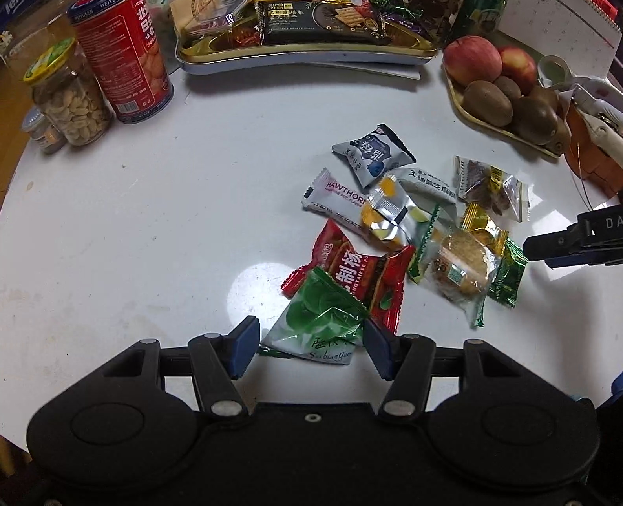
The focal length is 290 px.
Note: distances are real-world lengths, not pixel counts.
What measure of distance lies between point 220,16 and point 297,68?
0.114 metres

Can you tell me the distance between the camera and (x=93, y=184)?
0.229 m

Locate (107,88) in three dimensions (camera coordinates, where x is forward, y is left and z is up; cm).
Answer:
(20.4, 20.5, 16.5)

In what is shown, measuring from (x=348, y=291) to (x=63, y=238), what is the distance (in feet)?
0.880

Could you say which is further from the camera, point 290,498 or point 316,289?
point 316,289

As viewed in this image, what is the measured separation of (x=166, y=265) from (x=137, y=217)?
57 millimetres

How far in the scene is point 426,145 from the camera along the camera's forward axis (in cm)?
26.8

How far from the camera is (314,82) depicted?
0.944 feet

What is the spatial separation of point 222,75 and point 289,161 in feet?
0.521

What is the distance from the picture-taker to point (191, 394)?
0.177 meters

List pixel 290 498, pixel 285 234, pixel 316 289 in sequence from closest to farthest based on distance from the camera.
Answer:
1. pixel 290 498
2. pixel 316 289
3. pixel 285 234

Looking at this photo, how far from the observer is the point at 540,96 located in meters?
0.278

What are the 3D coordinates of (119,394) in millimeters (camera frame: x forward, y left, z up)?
(55, 48, -36)

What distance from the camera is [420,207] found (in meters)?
0.221

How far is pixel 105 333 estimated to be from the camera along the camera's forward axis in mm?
186

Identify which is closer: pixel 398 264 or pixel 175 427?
pixel 175 427

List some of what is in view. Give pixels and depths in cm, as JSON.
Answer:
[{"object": "green-and-white packet", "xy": [322, 324], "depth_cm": 17.6}, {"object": "red wrapper", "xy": [359, 273], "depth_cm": 18.3}, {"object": "grey-blue pouch", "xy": [371, 154], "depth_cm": 22.8}, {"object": "silver foil pack", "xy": [390, 214], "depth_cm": 20.9}, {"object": "white worktop", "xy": [114, 217], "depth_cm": 21.9}, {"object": "white Hawthorn bar", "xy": [334, 194], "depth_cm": 22.2}]

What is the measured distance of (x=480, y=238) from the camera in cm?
22.0
